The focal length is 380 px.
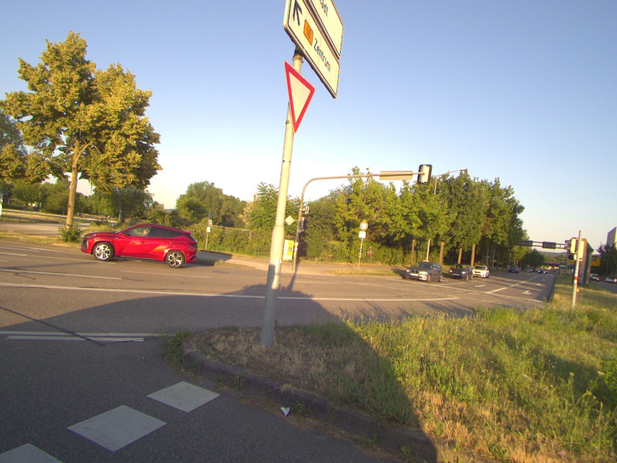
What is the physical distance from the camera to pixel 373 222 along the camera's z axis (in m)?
34.8

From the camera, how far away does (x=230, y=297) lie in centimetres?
964

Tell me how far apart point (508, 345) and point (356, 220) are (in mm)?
26815

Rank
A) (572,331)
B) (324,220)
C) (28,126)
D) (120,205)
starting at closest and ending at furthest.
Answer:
1. (572,331)
2. (28,126)
3. (324,220)
4. (120,205)

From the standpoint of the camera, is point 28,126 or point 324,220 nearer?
point 28,126

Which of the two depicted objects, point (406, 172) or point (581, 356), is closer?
point (581, 356)

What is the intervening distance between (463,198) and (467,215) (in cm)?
257

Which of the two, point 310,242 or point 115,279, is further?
point 310,242

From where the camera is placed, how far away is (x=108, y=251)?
1443 cm

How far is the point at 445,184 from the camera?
4125 cm

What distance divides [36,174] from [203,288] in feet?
47.2

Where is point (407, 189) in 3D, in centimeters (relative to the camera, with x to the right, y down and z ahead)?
(859, -349, 3375)

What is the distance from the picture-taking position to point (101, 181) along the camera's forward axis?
18717 mm

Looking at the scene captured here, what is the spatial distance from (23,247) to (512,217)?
57744 mm

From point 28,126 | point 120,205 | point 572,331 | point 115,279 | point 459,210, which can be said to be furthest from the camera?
point 120,205

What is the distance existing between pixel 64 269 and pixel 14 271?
156 centimetres

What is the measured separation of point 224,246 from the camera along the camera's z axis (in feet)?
99.0

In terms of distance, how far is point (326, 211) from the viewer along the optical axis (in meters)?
32.4

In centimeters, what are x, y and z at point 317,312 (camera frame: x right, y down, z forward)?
(20, 183, 893)

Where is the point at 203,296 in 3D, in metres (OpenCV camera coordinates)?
(-2.57, 1.53, 9.17)

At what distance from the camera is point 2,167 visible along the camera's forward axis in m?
18.4

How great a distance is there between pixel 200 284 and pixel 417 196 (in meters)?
26.2

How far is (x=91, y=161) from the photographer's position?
18714 millimetres
